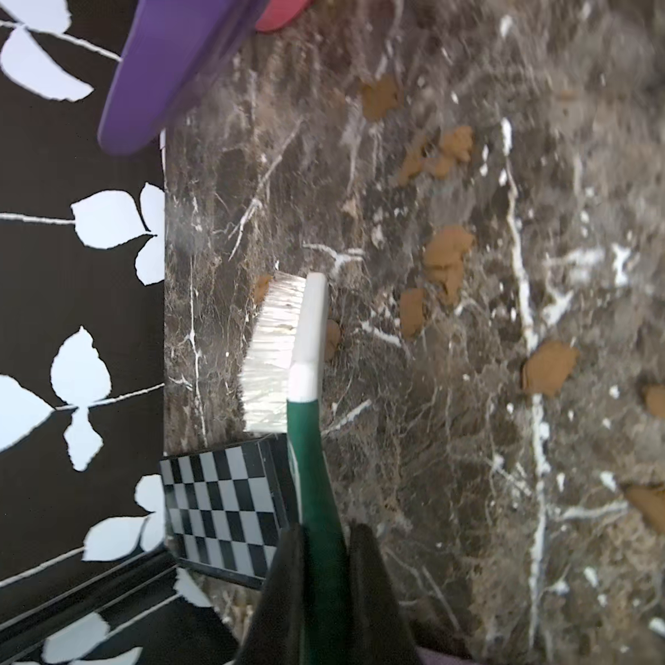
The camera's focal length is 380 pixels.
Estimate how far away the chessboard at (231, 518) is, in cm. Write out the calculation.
Real size ≈ 14.2 cm
Edges: (224, 448), (239, 583)
Size in the image = √((239 - 224)² + (583 - 448)²) = 136 px
Depth = focal length · real size / size in the image = 380 · 14.2 / 136 = 39.7 cm
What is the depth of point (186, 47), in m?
0.091
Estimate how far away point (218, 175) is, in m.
0.435
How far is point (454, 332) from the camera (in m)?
0.255
